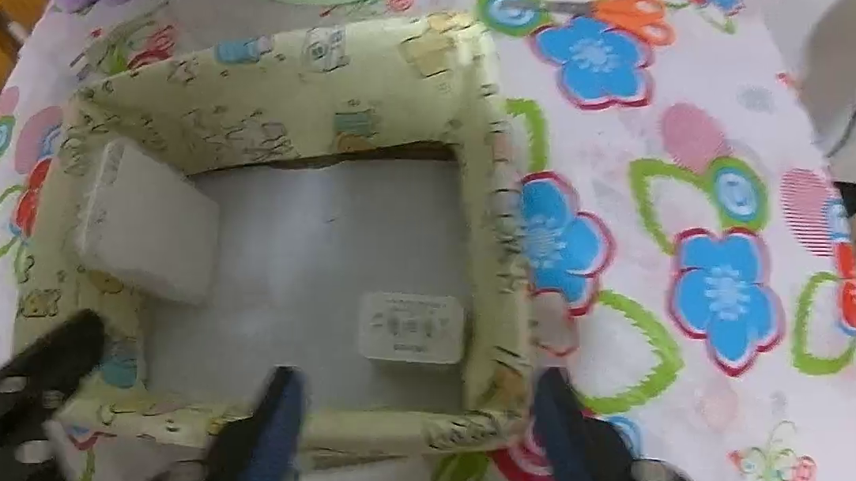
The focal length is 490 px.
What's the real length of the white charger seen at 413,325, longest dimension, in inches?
1.6 in
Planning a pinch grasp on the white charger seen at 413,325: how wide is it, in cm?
2.7 cm
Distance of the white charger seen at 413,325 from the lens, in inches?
7.3 in
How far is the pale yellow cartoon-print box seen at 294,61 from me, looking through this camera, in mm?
187 mm
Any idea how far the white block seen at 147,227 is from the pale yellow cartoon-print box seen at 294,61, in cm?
9.9 cm
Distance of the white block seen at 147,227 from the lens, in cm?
19.6 cm
